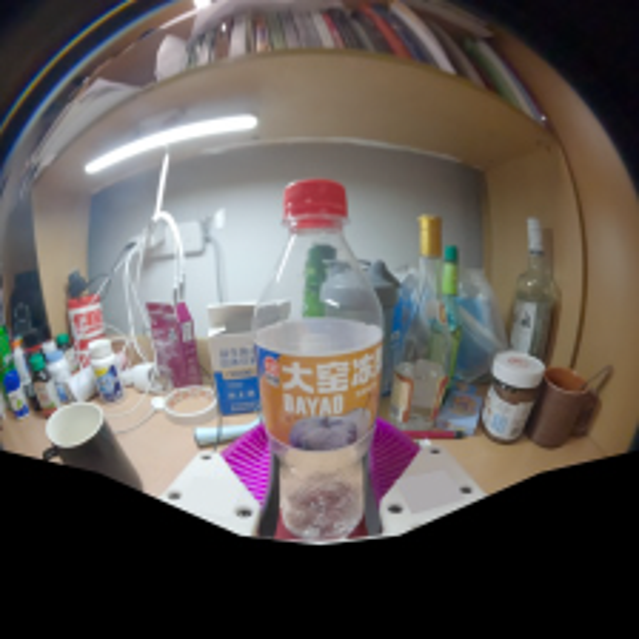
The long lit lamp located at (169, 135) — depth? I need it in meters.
0.247 meters.
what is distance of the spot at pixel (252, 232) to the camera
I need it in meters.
0.535 meters.
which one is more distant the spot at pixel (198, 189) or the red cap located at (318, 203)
The spot at pixel (198, 189).
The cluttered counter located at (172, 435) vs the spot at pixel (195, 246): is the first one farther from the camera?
No.
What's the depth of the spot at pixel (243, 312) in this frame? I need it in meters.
0.332 meters.
